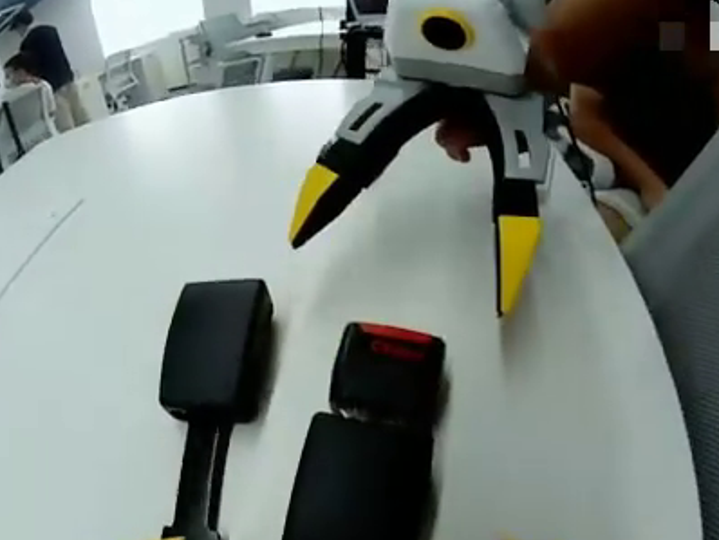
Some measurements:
Q: Distance of the spot at pixel (145,64) from the lens, in cm?
A: Approximately 350.2 centimetres.
Q: I need to know which of the spot at pixel (255,235) and the spot at pixel (24,457) is farther from the camera.
A: The spot at pixel (255,235).
Q: How much deeper does the spot at pixel (143,111) sit in the image than the spot at pixel (336,311), in cm?
A: Approximately 44.1 centimetres.
Q: In this picture, how far from the camera is the spot at pixel (174,380), in cm?
A: Approximately 15.9 centimetres.
Q: Compute the depth of the spot at pixel (504,56) in camera coordinates. Answer in cm.
A: Approximately 17.4 centimetres.
